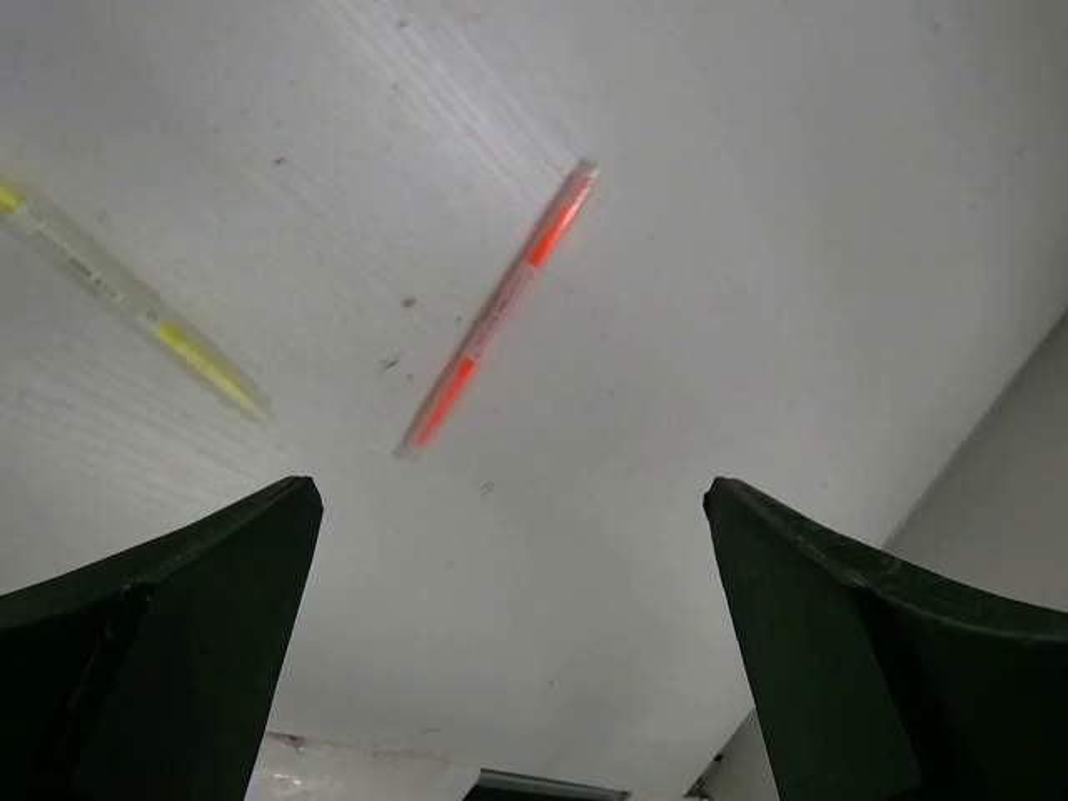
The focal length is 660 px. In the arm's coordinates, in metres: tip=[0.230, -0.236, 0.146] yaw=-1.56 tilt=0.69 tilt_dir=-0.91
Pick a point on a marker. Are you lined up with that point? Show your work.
Marker: pixel (451, 384)
Where the gripper would land, going straight down: (331, 314)
Gap right in the image ≈ 0.047 m
Gap up in the image ≈ -0.043 m
Image right, in the arm's axes = (cos(yaw), sin(yaw)) = (cos(-1.56), sin(-1.56)) = (0.011, -1.000)
Image up, in the arm's axes = (-sin(yaw), cos(yaw)) = (1.000, 0.011)
Move = gap right × image right + gap up × image up = 0.047 × (0.011, -1.000) + (-0.043) × (1.000, 0.011) = (-0.042, -0.047) m
Target = tip + move = (0.230, -0.236) + (-0.042, -0.047) = (0.188, -0.283) m
Length of the move = √((-0.042)² + (-0.047)²) = 0.063 m
Lined up (within 0.02 m)? 0.063 ≥ 0.02, so no
